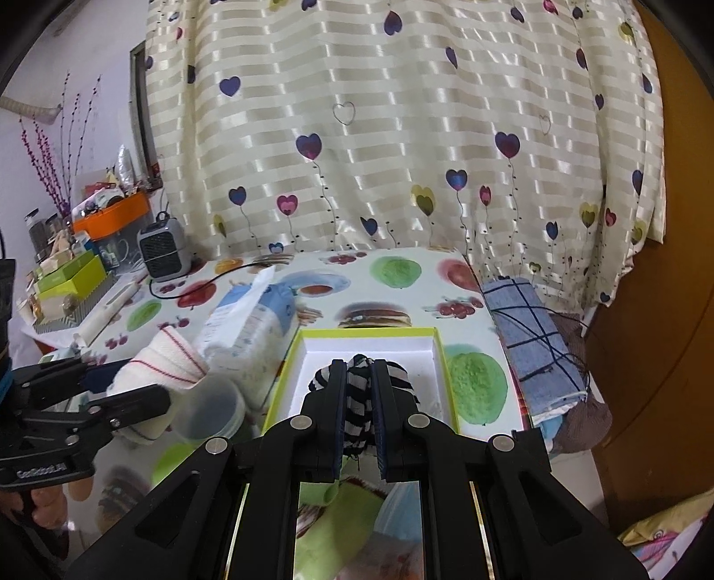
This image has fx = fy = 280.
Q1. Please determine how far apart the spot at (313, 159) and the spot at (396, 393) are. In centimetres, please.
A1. 60.5 cm.

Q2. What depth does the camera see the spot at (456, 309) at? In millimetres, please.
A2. 348 mm.

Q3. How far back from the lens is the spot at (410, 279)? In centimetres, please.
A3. 42.3 cm.

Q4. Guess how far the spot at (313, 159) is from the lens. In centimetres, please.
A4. 57.2 cm.

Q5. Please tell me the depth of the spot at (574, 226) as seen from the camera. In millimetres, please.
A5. 540 mm.

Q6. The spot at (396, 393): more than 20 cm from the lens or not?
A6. No.

